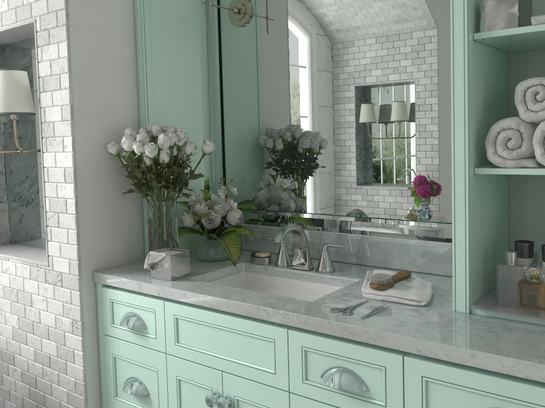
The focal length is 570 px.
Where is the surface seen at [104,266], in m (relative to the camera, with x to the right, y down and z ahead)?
(-0.75, 0.28, 2.55)

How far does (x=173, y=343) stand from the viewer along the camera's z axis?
2224 mm

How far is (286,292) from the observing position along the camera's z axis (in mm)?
2472

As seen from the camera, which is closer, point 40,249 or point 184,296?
point 184,296

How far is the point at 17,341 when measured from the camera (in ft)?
9.29

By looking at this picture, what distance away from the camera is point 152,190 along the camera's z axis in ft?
7.97

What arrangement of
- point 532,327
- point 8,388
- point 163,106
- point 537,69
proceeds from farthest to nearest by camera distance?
point 8,388 → point 163,106 → point 537,69 → point 532,327

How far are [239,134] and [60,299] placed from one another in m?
1.14

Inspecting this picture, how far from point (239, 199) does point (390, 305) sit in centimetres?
120

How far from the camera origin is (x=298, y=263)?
8.04 feet

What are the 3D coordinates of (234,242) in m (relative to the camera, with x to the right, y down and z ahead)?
(-0.17, 0.17, 2.54)

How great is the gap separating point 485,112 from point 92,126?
161cm

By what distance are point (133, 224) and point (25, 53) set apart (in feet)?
3.60

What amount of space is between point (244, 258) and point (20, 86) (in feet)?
4.22

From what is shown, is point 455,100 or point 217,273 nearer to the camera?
point 455,100

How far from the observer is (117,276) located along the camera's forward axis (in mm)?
2395

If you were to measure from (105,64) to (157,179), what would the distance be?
0.57 m

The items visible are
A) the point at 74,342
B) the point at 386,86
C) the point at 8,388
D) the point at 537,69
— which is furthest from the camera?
the point at 8,388

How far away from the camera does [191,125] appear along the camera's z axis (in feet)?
9.33

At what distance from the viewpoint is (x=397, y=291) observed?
1.96 metres

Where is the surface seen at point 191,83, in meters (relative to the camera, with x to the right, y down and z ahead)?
(-0.41, -0.61, 2.83)

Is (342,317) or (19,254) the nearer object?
(342,317)

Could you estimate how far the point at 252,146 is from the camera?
2807mm
